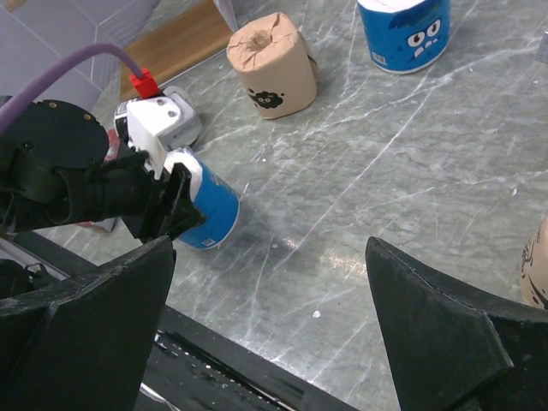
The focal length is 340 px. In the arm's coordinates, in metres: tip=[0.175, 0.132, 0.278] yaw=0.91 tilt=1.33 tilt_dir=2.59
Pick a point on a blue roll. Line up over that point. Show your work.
Blue roll: pixel (214, 197)
Where the gripper would land: (372, 314)
Error right in the picture ≈ -0.176 m
Error up in the picture ≈ 0.145 m
Picture right, in the arm's axes = (cos(yaw), sin(yaw)) = (cos(0.91), sin(0.91)) = (0.614, 0.790)
Picture up, in the arm's axes = (-sin(yaw), cos(yaw)) = (-0.790, 0.614)
Move = error right · picture right + error up · picture up = -0.176 · (0.614, 0.790) + 0.145 · (-0.790, 0.614) = (-0.223, -0.050) m
New position = tip + move = (0.175, 0.132) + (-0.223, -0.050) = (-0.048, 0.082) m
Distance to move = √((-0.223)² + (-0.050)²) = 0.229 m
Already lined up (within 0.02 m)? 0.229 ≥ 0.02, so no
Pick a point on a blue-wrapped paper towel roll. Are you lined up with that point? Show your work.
Blue-wrapped paper towel roll: pixel (406, 30)
Where the gripper would land: (372, 314)
Error right in the picture ≈ 0.089 m
Error up in the picture ≈ 0.332 m
Picture right, in the arm's axes = (cos(yaw), sin(yaw)) = (cos(0.91), sin(0.91)) = (0.614, 0.790)
Picture up, in the arm's axes = (-sin(yaw), cos(yaw)) = (-0.790, 0.614)
Move = error right · picture right + error up · picture up = 0.089 · (0.614, 0.790) + 0.332 · (-0.790, 0.614) = (-0.208, 0.274) m
New position = tip + move = (0.175, 0.132) + (-0.208, 0.274) = (-0.033, 0.406) m
Distance to move = √((-0.208)² + 0.274²) = 0.344 m
Lined up (within 0.02 m)? 0.344 ≥ 0.02, so no
